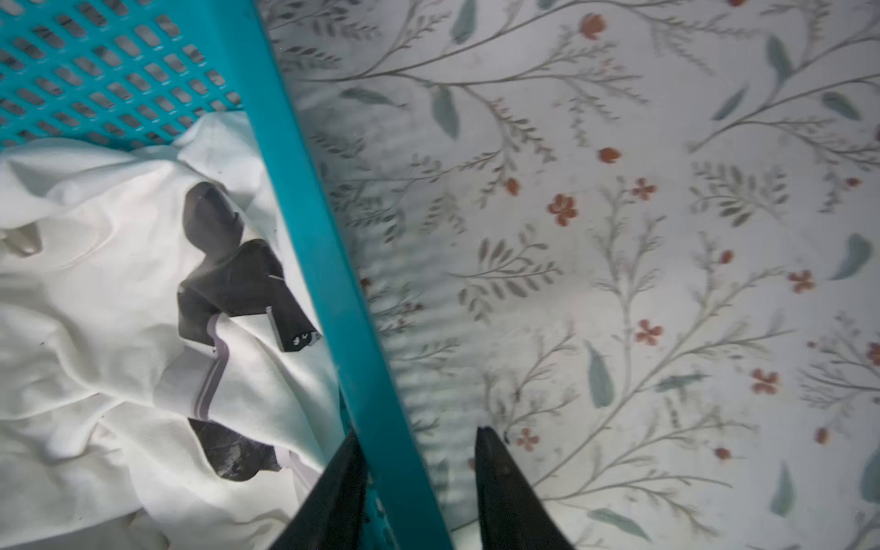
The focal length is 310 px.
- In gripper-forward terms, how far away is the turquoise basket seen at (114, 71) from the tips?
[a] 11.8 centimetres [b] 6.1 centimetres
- [a]
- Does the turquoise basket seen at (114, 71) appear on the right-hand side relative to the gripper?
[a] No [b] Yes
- [a]
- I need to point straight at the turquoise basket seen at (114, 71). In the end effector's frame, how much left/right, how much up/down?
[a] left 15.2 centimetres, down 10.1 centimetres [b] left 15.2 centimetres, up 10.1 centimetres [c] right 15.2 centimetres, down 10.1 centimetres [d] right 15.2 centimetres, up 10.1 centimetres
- [b]
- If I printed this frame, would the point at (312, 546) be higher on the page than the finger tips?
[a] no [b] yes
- [a]
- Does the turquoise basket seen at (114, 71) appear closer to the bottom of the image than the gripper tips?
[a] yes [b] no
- [b]
